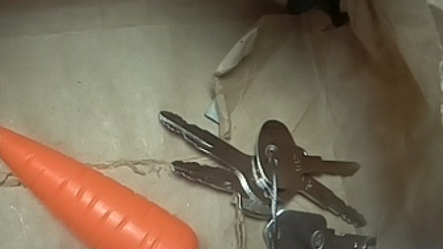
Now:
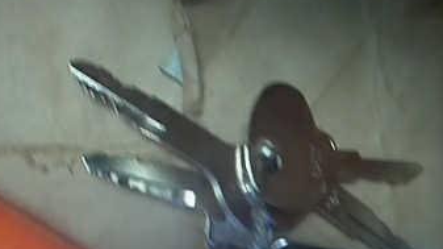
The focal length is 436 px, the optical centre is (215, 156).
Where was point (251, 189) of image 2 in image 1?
[262, 179]
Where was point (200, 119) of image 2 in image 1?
[230, 141]
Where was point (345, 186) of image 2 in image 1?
[315, 177]
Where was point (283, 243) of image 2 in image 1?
[282, 210]
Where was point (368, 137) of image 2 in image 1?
[326, 149]
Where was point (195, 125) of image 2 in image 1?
[228, 145]
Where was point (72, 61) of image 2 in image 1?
[160, 111]
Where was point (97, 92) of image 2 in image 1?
[175, 128]
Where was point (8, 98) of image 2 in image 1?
[122, 133]
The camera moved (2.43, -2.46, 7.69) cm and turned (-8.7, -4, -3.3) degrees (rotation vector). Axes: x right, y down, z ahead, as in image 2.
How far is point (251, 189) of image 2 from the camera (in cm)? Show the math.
Same point in image 1: (262, 179)
Lens distortion: small
Without the rotation = (262, 179) rotated by (8.7, 4, 3.3) degrees = (294, 116)
Disparity in y = 116 - 189 = -73 px
Pixels from centre = 116 - 156 = -40 px
Depth = (focal length * move down - pixels from centre * move ahead) / disparity = (436 * (-2.46) - (-40) * 7.69) / (-73) = (-1072.56 - (-307.6)) / (-73) = -764.96 / (-73) = 10.5 cm
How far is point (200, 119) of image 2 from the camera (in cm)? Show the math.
Same point in image 1: (230, 141)
Lens distortion: small
Without the rotation = (230, 141) rotated by (8.7, 4, 3.3) degrees = (264, 75)
Disparity in x = 264 - 200 = 64 px
Pixels from centre = 264 - 215 = 49 px
Depth = (focal length * move right - pixels from centre * move ahead) / disparity = (436 * 2.43 - 49 * 7.69) / 64 = (1059.48 - 376.81) / 64 = 682.67 / 64 = 10.7 cm
